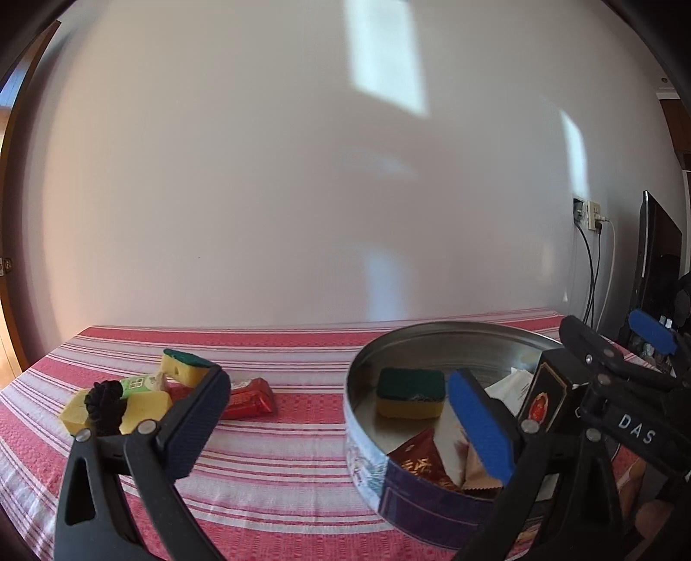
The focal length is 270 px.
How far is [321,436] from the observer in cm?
21.3

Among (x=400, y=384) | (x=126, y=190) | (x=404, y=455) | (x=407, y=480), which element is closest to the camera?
(x=407, y=480)

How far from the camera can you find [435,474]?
134 mm

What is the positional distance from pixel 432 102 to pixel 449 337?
419mm

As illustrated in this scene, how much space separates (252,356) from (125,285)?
0.338 metres

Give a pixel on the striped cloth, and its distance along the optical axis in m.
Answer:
(276, 457), 0.186 m

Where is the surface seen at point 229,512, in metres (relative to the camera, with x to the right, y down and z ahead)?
(-0.076, 0.151, 0.127)

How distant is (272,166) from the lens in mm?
388

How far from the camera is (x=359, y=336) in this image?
421 mm

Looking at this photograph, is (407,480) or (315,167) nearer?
(407,480)

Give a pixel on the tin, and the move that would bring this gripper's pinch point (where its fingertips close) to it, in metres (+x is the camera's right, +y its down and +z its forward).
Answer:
(372,457), offset (0.020, 0.056, -0.002)

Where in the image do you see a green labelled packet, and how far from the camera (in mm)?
(140, 383), 220 mm

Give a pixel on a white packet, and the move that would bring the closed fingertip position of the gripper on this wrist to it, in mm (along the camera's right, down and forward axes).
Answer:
(511,386), offset (195, 66, 108)

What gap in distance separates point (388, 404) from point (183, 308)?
1.341 ft

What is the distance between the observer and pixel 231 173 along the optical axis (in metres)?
0.383

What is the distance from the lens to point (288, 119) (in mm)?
365

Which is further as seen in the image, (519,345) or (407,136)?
(407,136)

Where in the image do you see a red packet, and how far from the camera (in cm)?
[248, 398], 22.9 cm

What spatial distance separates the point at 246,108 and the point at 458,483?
564 millimetres

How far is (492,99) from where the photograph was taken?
0.368 metres

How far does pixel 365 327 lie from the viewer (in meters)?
0.457

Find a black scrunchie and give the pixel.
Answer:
(104,403)

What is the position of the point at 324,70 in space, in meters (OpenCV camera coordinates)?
(-0.024, -0.399, 0.340)
